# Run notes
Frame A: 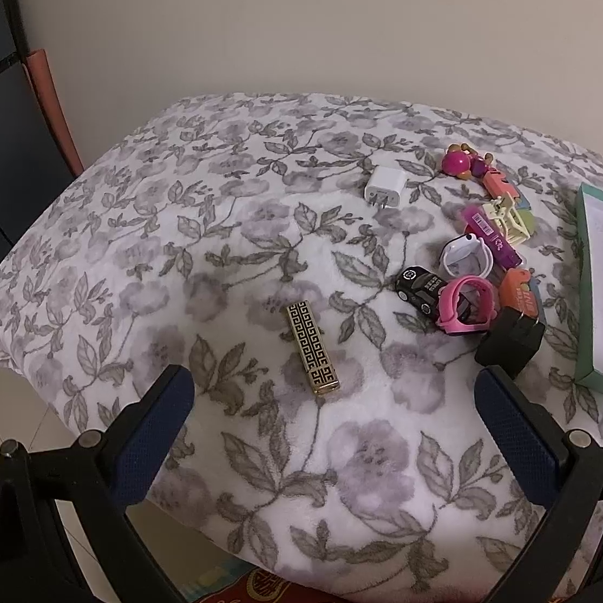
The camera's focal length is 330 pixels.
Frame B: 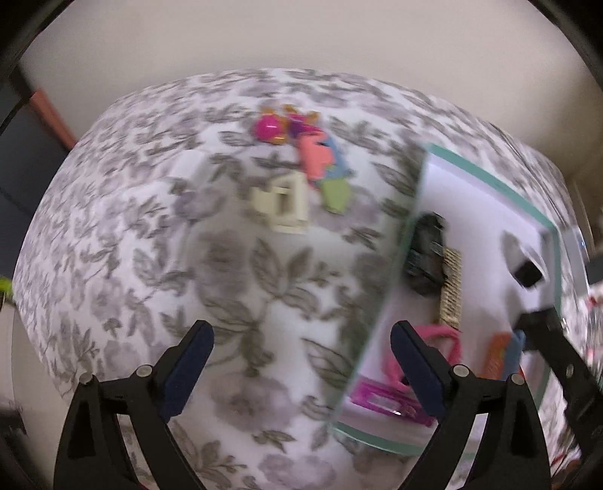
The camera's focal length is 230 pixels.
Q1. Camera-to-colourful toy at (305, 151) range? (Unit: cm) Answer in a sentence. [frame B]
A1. The photo places the colourful toy at (305, 151) at a depth of 22.6 cm.

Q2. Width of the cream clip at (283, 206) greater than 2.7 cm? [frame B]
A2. yes

